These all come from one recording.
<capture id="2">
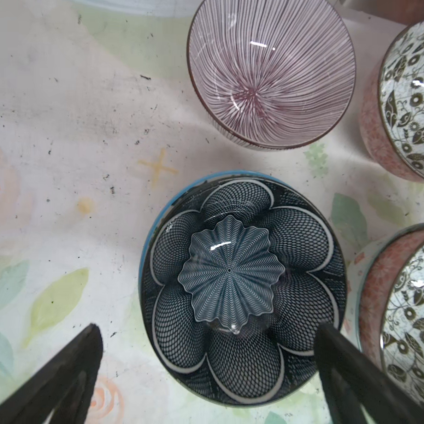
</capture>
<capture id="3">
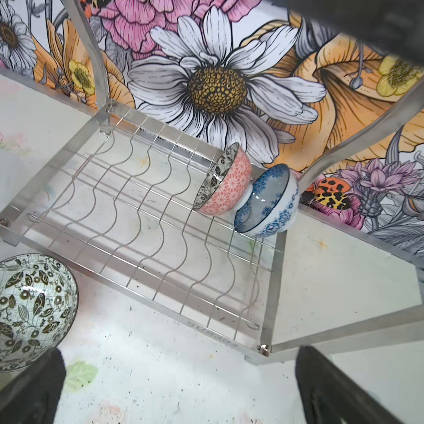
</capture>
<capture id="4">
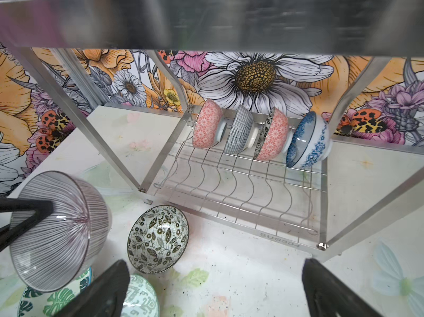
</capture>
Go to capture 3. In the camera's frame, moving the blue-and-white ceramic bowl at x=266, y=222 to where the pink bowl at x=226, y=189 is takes 54mm left, 43mm up and 0mm forward.
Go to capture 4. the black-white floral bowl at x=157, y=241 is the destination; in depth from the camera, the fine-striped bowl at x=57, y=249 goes farther
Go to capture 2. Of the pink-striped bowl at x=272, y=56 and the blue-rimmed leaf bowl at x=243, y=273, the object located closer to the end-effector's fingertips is the blue-rimmed leaf bowl.
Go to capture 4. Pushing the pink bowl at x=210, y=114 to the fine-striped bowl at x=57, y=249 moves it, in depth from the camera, closer
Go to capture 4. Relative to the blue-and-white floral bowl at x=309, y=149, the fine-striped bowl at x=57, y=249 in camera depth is closer.
